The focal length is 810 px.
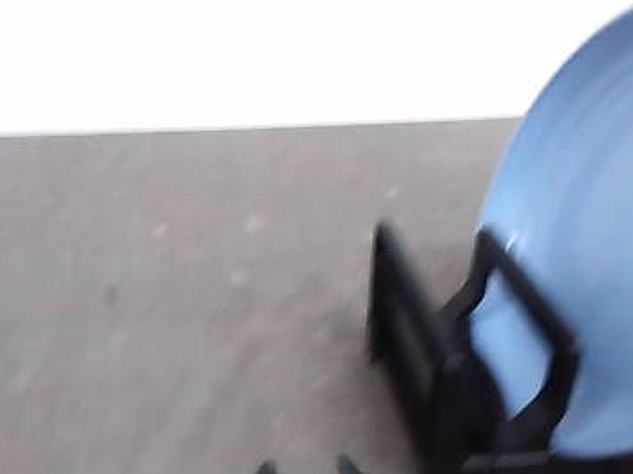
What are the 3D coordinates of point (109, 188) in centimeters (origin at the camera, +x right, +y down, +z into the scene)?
(-15.7, -3.6, 62.0)

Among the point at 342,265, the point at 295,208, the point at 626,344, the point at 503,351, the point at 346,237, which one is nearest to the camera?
the point at 626,344

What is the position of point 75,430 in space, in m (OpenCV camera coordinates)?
(-0.113, 0.091, 0.376)

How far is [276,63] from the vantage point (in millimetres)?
725

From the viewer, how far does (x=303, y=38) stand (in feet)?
2.357

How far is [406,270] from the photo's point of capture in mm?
363

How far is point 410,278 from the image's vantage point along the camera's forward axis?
0.356 m

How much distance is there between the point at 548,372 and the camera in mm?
327

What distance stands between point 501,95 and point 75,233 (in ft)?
1.371

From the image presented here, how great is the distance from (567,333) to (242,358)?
7.05 inches

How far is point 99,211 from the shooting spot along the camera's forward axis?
22.99 inches

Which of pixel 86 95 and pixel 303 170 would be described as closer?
pixel 303 170

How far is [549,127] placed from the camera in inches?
16.76

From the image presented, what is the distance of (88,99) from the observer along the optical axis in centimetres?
71.7

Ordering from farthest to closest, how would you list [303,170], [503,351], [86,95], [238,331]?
1. [86,95]
2. [303,170]
3. [238,331]
4. [503,351]

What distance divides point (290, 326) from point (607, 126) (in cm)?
19.6

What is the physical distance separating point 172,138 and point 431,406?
1.510 feet

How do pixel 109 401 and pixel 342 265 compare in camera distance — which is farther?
pixel 342 265

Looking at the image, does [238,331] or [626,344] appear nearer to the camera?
[626,344]

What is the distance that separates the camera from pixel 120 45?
700 mm

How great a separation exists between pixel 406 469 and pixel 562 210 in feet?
0.513

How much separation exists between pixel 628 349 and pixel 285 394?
162mm

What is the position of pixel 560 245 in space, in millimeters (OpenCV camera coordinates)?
(123, 5, 411)
